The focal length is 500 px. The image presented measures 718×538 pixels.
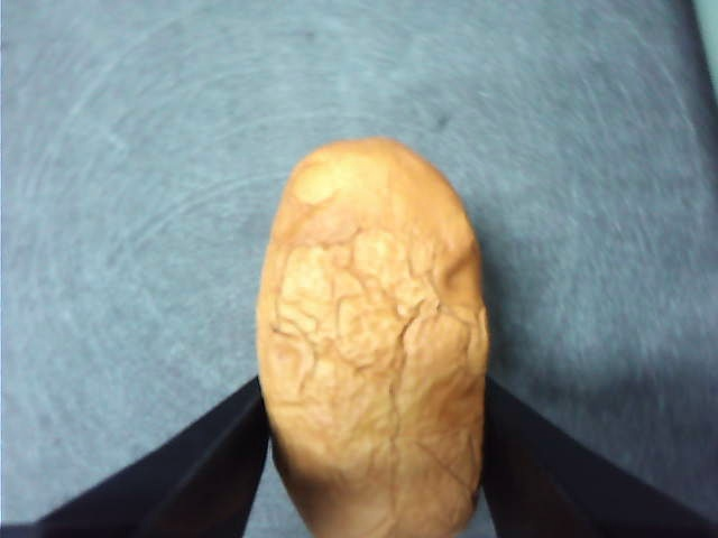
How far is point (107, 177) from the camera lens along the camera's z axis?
0.156 metres

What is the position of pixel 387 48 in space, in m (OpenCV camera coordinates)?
(0.006, -0.069, 0.159)

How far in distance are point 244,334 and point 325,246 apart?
59mm

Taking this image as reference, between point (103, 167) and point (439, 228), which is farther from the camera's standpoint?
point (103, 167)

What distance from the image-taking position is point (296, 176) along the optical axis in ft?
0.362

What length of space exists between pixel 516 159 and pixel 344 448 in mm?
100

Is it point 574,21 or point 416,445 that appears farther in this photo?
point 574,21

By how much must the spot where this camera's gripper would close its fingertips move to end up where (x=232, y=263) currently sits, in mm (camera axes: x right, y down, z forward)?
(-41, -31, 28)

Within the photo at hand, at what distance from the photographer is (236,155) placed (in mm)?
155

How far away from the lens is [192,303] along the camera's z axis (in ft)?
0.490

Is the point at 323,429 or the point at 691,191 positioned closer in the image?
the point at 323,429

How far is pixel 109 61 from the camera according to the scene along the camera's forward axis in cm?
16.1

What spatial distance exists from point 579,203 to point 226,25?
4.84 inches

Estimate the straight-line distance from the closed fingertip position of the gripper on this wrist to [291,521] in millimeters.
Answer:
50

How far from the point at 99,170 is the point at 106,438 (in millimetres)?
80

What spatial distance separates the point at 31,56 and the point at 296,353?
0.141m

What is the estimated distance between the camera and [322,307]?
100mm

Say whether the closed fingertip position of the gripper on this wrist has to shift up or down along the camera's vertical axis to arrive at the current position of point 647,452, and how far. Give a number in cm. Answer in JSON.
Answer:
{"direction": "down", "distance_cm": 2.1}

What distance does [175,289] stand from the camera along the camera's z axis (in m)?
0.150

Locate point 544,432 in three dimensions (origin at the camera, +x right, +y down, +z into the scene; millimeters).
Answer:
(31, 29, 90)

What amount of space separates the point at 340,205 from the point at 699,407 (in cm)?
11.7

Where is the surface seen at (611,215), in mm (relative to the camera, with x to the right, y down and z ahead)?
(72, -15, 149)

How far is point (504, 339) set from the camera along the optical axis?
145mm

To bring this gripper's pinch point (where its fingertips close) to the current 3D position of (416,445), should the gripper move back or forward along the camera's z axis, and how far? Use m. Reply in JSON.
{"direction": "back", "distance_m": 0.027}

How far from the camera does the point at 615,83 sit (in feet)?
0.509
